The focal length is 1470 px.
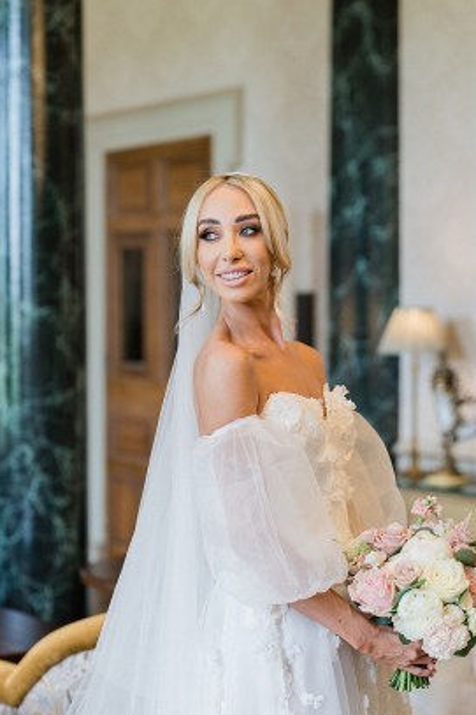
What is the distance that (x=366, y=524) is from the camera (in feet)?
9.89

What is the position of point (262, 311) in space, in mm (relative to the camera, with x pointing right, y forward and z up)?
(49, 2909, 90)

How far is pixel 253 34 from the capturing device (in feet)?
27.1

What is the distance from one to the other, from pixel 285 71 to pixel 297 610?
5675 mm

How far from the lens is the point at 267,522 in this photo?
8.86ft

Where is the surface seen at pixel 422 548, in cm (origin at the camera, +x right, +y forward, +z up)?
(33, 264, -35)

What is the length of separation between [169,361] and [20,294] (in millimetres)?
3066

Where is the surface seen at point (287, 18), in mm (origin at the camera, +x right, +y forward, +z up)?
(267, 8032, 1836)

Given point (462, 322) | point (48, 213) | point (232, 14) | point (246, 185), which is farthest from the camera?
point (232, 14)

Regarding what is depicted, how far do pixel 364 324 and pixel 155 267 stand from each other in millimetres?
2028

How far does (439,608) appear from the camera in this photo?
2.59 metres

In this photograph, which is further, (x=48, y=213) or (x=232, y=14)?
(x=232, y=14)

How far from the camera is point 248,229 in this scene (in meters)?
2.83

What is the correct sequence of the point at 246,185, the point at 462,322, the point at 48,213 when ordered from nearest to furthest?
the point at 246,185 → the point at 48,213 → the point at 462,322

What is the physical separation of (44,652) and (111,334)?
6213 mm

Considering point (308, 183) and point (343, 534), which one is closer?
point (343, 534)

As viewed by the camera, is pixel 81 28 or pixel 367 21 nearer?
pixel 81 28

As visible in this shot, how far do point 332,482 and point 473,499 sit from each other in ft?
11.6

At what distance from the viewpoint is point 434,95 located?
7.16 meters

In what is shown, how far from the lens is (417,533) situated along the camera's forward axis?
2.69 metres

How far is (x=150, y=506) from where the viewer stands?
9.61ft

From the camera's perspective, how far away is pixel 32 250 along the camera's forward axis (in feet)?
18.9

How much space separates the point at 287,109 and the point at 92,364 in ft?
7.87
